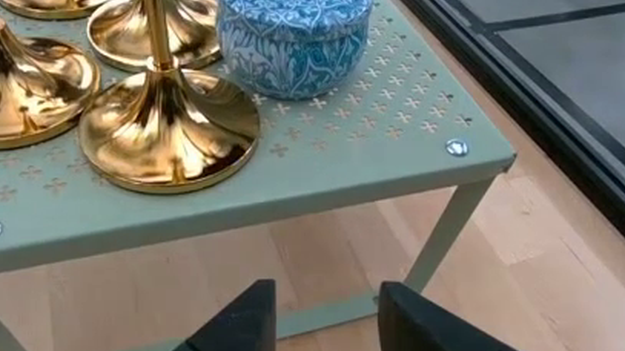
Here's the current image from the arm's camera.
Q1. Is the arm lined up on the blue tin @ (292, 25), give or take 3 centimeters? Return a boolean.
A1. False

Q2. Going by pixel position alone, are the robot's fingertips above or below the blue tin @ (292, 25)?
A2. Below

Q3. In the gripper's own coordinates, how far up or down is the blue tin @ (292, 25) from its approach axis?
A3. Up: 5.8 centimeters

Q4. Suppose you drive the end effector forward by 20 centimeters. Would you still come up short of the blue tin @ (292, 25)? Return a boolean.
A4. False

